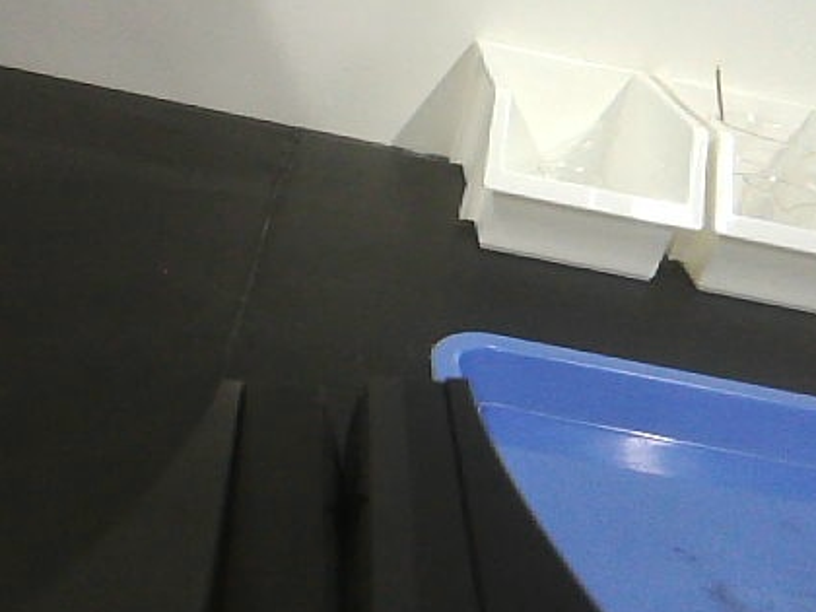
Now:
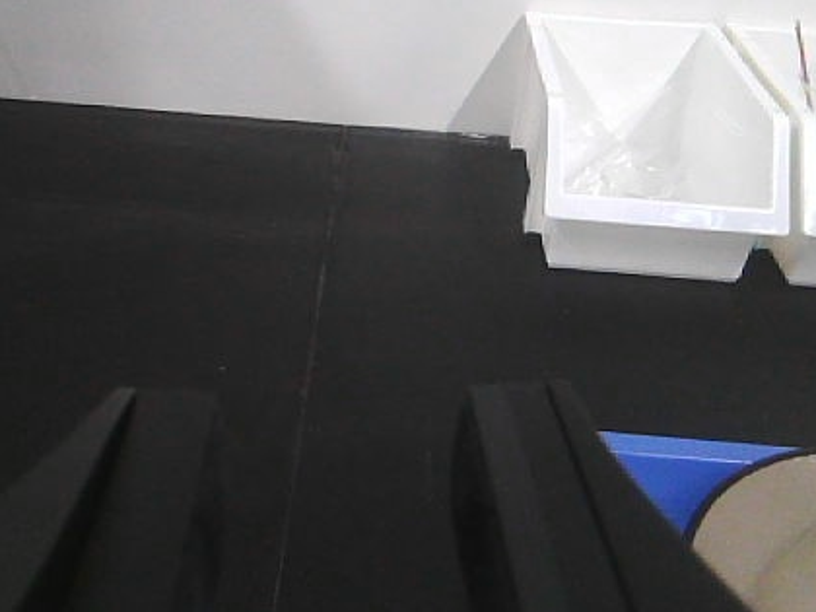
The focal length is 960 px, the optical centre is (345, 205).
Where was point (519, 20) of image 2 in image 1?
[470, 46]
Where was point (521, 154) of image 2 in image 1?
[459, 167]
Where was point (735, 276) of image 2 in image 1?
[648, 275]
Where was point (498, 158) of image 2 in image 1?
[437, 169]
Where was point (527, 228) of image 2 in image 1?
[462, 216]
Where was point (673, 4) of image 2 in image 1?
[608, 49]
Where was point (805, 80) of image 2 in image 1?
[722, 120]
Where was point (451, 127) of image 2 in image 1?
[396, 141]
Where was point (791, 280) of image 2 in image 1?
[699, 286]
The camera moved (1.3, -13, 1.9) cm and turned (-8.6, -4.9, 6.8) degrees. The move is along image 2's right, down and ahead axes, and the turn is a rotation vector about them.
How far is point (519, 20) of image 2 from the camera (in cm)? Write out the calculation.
Match in image 1: (470, 46)
Lens distortion: small
With the camera's turn undone = (470, 46) rotated by (8.6, 4.9, -6.8) degrees = (531, -130)
Disparity in y = -130 − 20 = -150 px
Pixels from centre = -130 − 205 = -335 px
Depth = (focal length × move down − pixels from centre × move ahead) / disparity = (960 × (-13) − (-335) × 1.9) / (-150) = (-12480 − (-636.5)) / (-150) = -11843.5 / (-150) = 79.0 cm
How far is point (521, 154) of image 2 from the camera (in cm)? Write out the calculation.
Match in image 1: (459, 167)
Lens distortion: small
With the camera's turn undone = (459, 167) rotated by (8.6, 4.9, -6.8) degrees = (532, 1)
Disparity in y = 1 − 154 = -153 px
Pixels from centre = 1 − 205 = -204 px
Depth = (focal length × move down − pixels from centre × move ahead) / disparity = (960 × (-13) − (-204) × 1.9) / (-153) = (-12480 − (-387.6)) / (-153) = -12092.4 / (-153) = 79.0 cm
